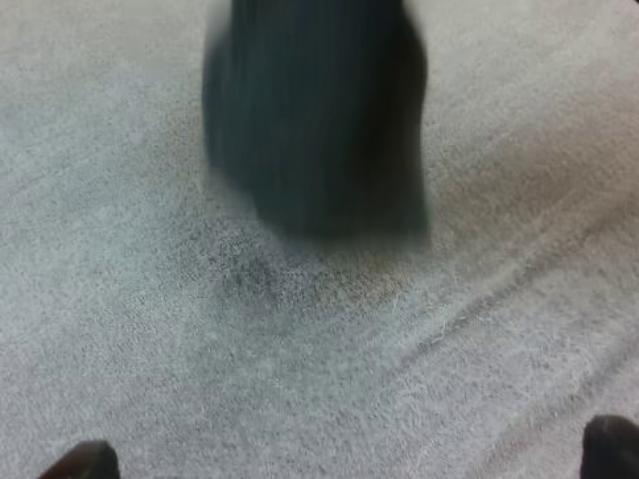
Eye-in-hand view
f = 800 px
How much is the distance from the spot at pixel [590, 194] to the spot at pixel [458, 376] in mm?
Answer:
159 millimeters
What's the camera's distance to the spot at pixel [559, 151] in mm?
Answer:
530 millimeters
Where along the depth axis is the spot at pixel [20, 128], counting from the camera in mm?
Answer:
491 millimeters
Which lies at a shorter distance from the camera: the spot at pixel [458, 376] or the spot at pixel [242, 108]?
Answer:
the spot at pixel [242, 108]
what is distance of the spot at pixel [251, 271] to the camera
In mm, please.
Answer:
462 millimeters
